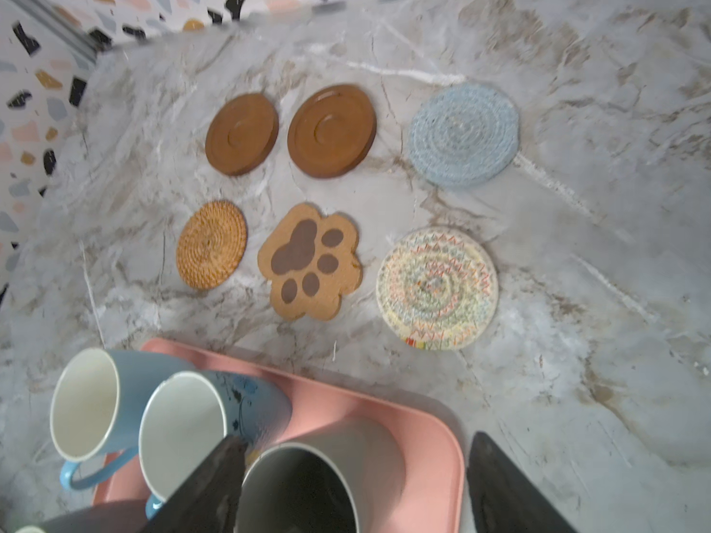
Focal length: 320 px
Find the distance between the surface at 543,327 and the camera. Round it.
26 centimetres
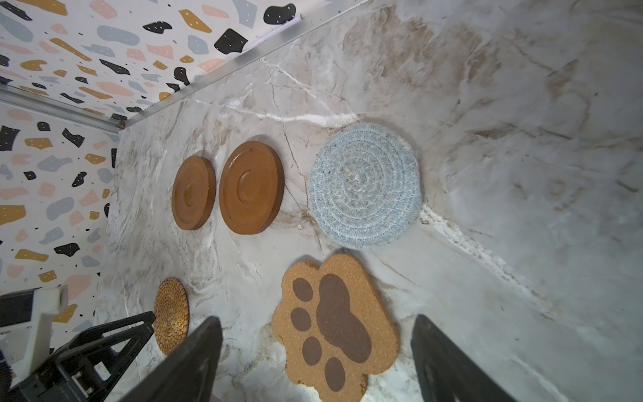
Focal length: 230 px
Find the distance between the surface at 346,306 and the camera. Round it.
19 centimetres
